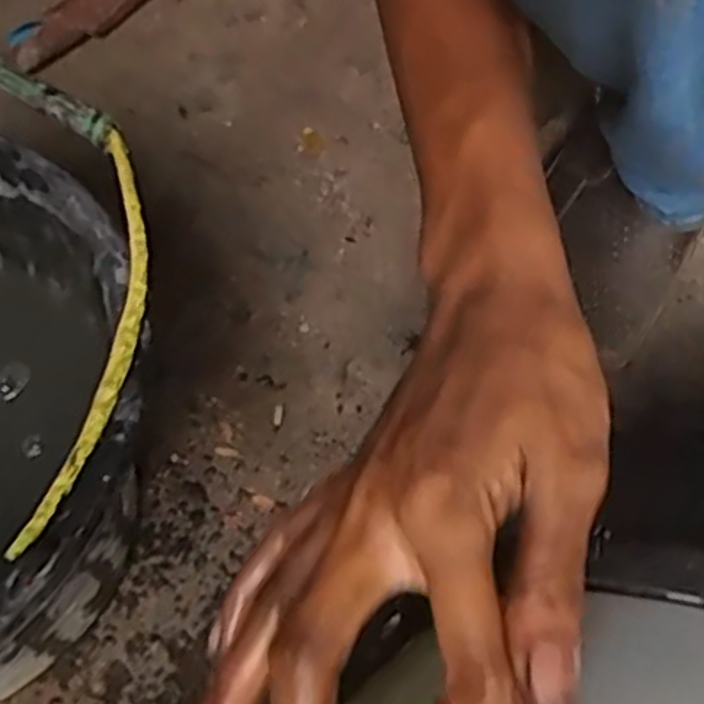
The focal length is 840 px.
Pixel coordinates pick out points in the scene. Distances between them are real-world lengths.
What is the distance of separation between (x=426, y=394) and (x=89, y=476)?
0.453ft

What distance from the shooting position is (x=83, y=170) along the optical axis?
699 mm

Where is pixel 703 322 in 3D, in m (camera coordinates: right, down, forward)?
(0.245, -0.021, 0.550)

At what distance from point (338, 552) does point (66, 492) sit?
12.0 centimetres

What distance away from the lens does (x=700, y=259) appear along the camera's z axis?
1.829ft

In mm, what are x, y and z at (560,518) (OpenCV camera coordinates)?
(62, 48, 240)

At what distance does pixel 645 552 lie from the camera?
28.3 cm

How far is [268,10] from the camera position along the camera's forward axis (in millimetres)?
715

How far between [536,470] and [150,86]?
0.550m

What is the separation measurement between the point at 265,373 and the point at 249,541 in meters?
0.110

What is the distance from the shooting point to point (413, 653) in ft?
0.992

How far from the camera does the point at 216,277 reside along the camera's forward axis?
598 millimetres

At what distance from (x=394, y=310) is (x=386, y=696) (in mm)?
312

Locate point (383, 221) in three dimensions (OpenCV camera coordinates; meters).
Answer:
(0.026, -0.096, 0.611)

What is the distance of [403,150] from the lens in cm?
64.0

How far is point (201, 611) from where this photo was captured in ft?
1.635

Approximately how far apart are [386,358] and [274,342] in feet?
0.255

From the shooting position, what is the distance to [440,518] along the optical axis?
239 mm
